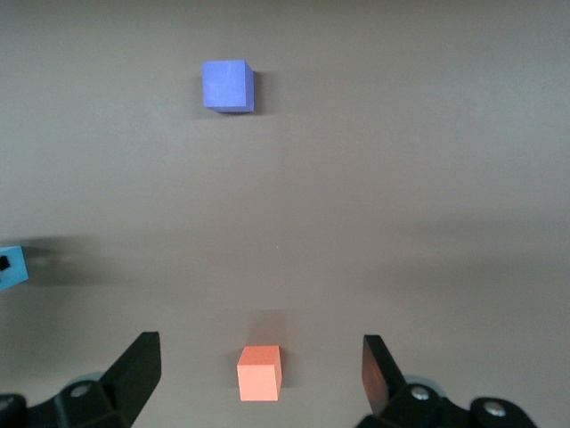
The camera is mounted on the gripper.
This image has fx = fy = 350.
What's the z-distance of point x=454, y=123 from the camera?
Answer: 0.507 m
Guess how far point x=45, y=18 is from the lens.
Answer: 0.528 m
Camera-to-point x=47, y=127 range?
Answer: 0.557 m
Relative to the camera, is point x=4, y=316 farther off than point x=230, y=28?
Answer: yes
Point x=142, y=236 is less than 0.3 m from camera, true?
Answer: no
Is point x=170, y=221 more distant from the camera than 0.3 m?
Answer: yes
